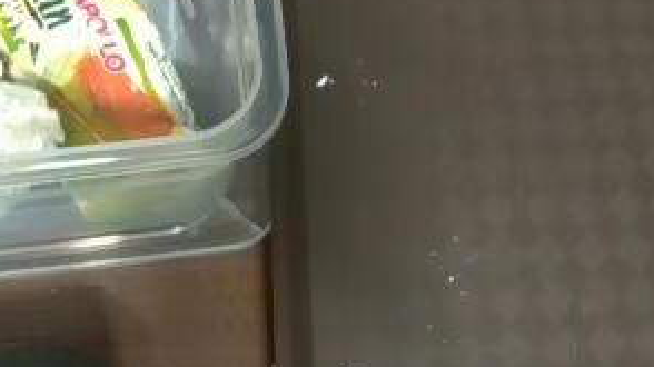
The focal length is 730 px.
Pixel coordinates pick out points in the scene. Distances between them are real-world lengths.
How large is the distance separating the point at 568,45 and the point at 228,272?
171 millimetres

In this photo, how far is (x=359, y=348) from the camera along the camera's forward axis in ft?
0.849

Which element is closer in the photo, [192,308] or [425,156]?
[192,308]

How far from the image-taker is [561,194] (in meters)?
0.288

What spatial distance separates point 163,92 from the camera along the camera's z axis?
0.259 metres

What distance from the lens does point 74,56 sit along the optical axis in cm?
25.8

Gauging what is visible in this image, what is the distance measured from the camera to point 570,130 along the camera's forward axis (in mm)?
298

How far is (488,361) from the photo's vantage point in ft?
0.866

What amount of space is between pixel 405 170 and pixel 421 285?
45 mm

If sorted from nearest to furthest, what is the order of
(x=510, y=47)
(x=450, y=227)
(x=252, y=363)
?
(x=252, y=363)
(x=450, y=227)
(x=510, y=47)

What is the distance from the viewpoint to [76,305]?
0.824 feet

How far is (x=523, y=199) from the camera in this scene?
28.5 cm

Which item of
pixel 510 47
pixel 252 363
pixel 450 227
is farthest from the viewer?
pixel 510 47

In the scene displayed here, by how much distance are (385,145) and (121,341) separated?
123mm

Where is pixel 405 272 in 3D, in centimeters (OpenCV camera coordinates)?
(2.9, 3.3, 27.0)

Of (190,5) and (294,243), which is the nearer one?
(294,243)

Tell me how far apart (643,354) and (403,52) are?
0.485 ft

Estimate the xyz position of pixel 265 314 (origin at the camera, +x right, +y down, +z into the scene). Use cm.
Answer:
(-2.2, 4.7, 26.0)

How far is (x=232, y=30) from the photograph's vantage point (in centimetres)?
20.4

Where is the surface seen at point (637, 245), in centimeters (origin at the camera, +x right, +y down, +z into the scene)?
(12.0, 2.4, 28.6)

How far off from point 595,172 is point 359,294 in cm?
10.9

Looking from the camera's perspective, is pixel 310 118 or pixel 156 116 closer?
pixel 156 116

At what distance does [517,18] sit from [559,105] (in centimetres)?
4.2
